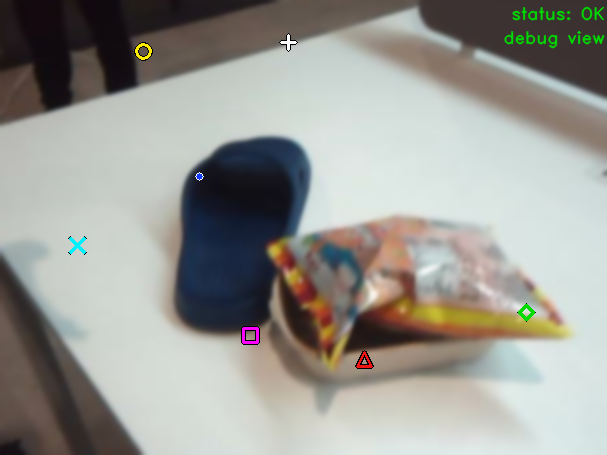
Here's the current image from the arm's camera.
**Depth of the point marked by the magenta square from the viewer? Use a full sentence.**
The point marked by the magenta square lies at roughly 49.2 centimeters from the camera.

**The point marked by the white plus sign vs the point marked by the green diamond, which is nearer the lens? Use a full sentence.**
Comparing how far the point marked by the white plus sign and the point marked by the green diamond are from the camera, the nearer is the point marked by the green diamond.

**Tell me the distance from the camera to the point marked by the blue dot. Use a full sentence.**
Along the camera's viewing axis, the point marked by the blue dot is 57.0 centimeters out.

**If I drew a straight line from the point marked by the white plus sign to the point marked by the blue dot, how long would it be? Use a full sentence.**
Measured point to point, the point marked by the white plus sign and the point marked by the blue dot are 258.8 centimeters apart.

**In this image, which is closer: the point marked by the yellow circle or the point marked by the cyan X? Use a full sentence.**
For the point marked by the yellow circle versus the point marked by the cyan X, closer to the camera is the point marked by the cyan X.

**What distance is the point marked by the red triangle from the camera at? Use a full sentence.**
From the viewpoint of this photo, the point marked by the red triangle is 42.1 centimeters away.

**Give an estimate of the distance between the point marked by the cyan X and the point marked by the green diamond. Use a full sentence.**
The point marked by the green diamond lies at a distance from the point marked by the cyan X of about 40.6 centimeters.

